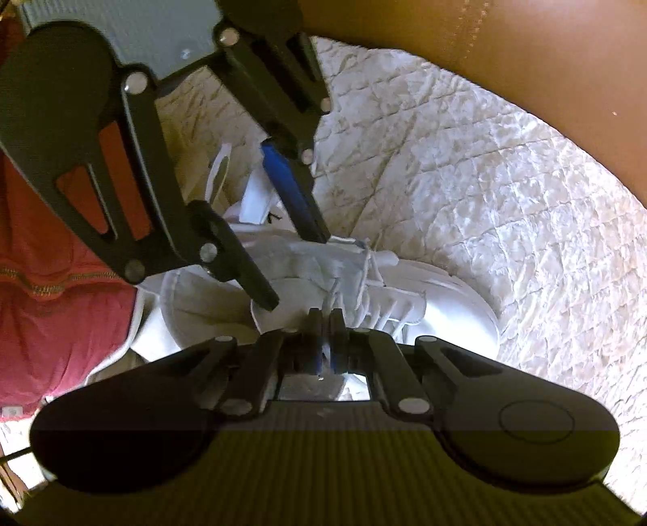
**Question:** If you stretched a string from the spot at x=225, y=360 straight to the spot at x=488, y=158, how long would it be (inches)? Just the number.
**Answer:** 13.6

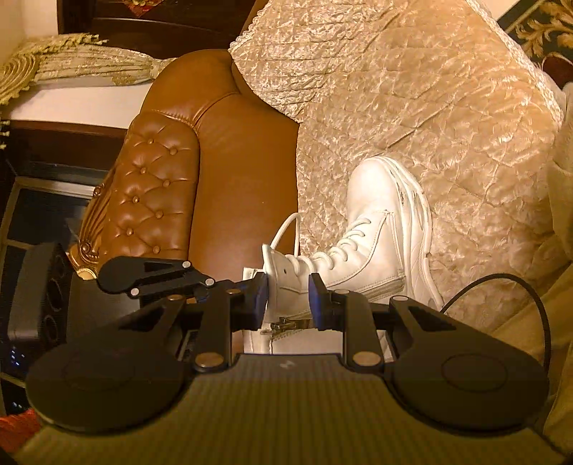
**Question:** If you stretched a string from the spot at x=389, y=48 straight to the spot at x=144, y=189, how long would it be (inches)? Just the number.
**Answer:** 27.3

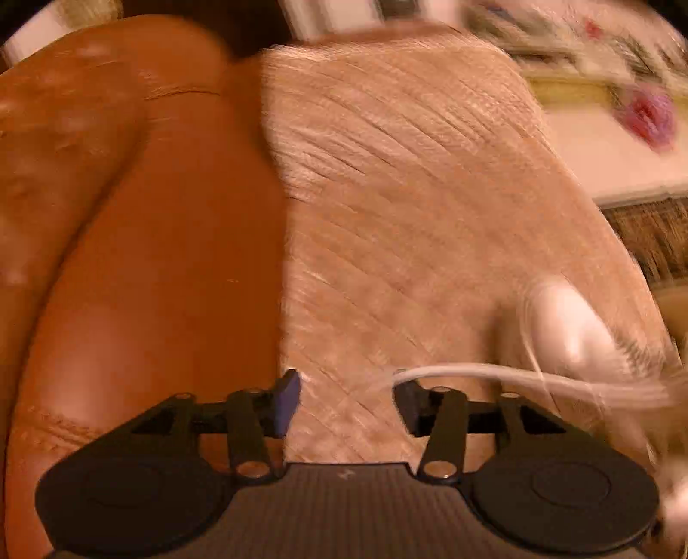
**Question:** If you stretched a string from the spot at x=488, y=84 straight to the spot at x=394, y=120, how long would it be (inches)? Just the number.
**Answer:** 8.3

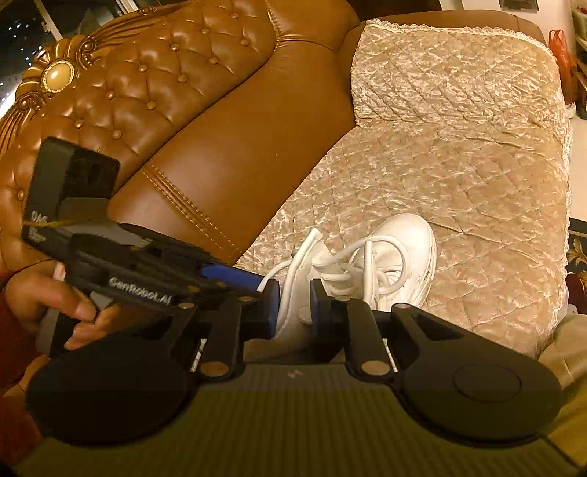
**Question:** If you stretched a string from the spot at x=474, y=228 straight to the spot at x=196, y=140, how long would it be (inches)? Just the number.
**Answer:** 21.3

